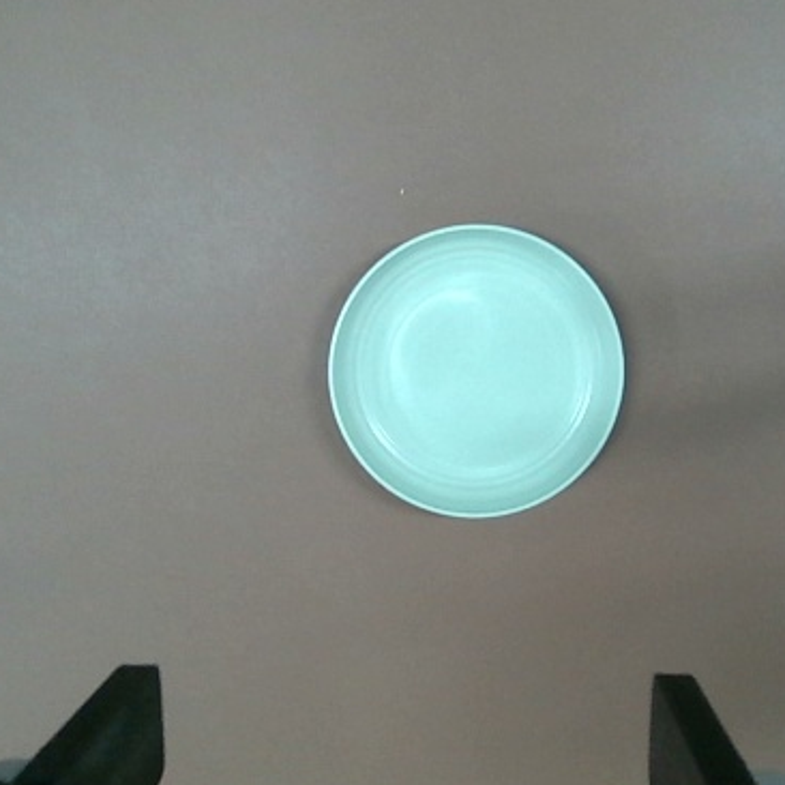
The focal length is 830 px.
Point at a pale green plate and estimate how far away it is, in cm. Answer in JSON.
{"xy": [479, 352], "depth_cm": 54.1}
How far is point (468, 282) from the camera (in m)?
0.532
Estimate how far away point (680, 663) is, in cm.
60.4
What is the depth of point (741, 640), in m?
0.570
